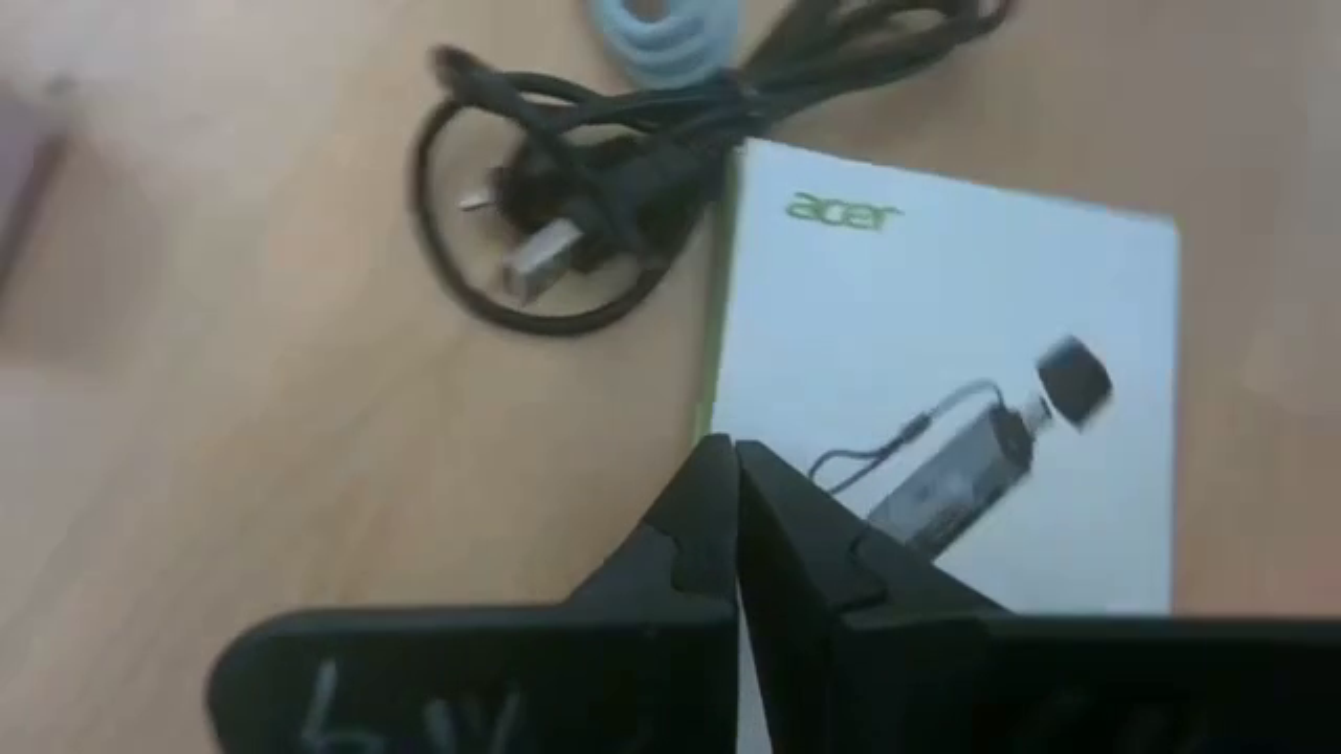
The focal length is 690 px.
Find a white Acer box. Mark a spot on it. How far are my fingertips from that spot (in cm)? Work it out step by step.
Where the fingertips would meet: at (734, 493), depth: about 10.9 cm
White Acer box: at (948, 338), depth: about 12.4 cm
Ahead = object depth - fingertip depth = 12.4 - 10.9 = 1.5 cm
Right of the fingertips: about 4.0 cm
Down from the fingertips: about -2.5 cm
Straight-line distance = sqrt(ahead^2 + right^2 + down^2) = sqrt(1.5^2 + 4.0^2 + (-2.5)^2) = 4.9 cm
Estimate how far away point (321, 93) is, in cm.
13.0
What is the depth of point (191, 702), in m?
0.110
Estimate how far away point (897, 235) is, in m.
0.128
